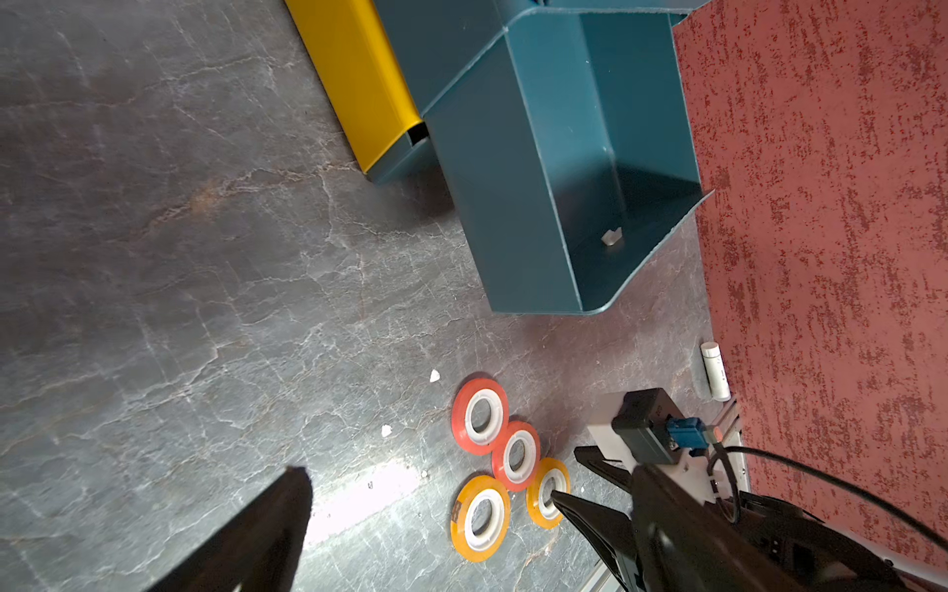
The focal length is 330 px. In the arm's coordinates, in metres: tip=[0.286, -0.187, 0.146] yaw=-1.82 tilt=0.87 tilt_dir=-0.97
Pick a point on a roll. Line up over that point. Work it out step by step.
Roll: pixel (479, 545)
Spot straight below the gripper: (330, 409)
Gap right in the image: about 0.114 m
Gap up in the image: about -0.106 m
Image right, in the arm's axes = (cos(yaw), sin(yaw)) = (cos(-1.82), sin(-1.82)) = (-0.247, -0.969)
Image up, in the arm's axes = (-sin(yaw), cos(yaw)) = (0.969, -0.247)
Move = gap right * image right + gap up * image up = 0.114 * (-0.247, -0.969) + (-0.106) * (0.969, -0.247) = (-0.131, -0.084) m
New position = tip + move = (0.286, -0.187) + (-0.131, -0.084) = (0.155, -0.271) m
Length of the move = sqrt((-0.131)^2 + (-0.084)^2) = 0.156 m
Lined up before moving (within 0.02 m)? 0.156 >= 0.02, so no
